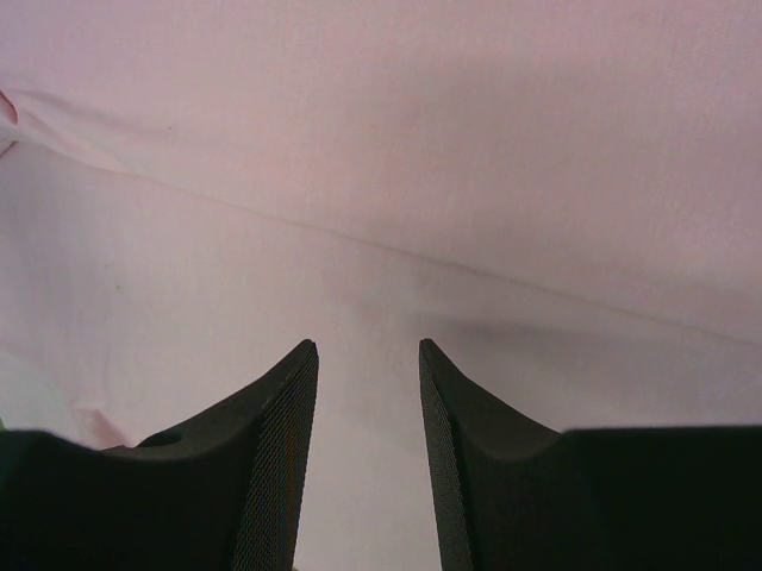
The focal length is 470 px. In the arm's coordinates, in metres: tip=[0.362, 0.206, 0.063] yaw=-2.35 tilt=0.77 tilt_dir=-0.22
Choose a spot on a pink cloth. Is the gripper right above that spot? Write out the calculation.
Pink cloth: pixel (519, 183)
Where the gripper would land: (419, 314)
Offset right in the image: about 0.036 m
Offset up in the image: about 0.050 m
Image right, in the arm's axes = (cos(yaw), sin(yaw)) = (cos(-2.35), sin(-2.35)) = (-0.703, -0.711)
Image up, in the arm's axes = (-sin(yaw), cos(yaw)) = (0.711, -0.703)
Move = offset right * image right + offset up * image up = 0.036 * (-0.703, -0.711) + 0.050 * (0.711, -0.703) = (0.010, -0.061) m
Target = tip + move = (0.362, 0.206) + (0.010, -0.061) = (0.372, 0.145) m
Length of the move = sqrt(0.010^2 + (-0.061)^2) = 0.062 m
Lined up (within 0.02 m)? 0.062 >= 0.02, so no
